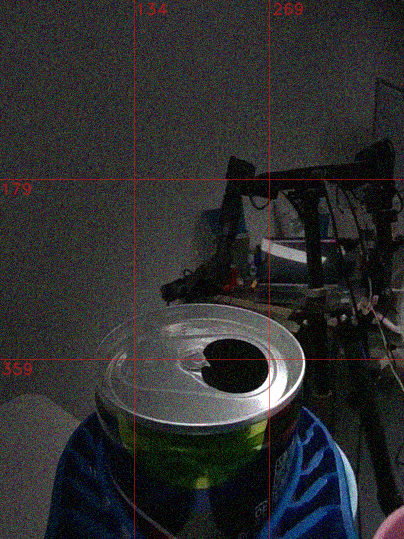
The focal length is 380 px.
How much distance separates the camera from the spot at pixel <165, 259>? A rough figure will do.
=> 6 feet
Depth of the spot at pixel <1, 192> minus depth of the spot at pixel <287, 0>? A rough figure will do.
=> -3 feet
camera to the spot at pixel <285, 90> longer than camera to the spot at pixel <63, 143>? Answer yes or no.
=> Yes
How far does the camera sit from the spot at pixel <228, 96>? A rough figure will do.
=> 6 feet
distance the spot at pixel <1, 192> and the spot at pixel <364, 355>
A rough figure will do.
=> 4 feet
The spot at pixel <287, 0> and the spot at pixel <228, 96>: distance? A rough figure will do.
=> 3 feet
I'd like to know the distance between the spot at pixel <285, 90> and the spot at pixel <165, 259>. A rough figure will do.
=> 5 feet
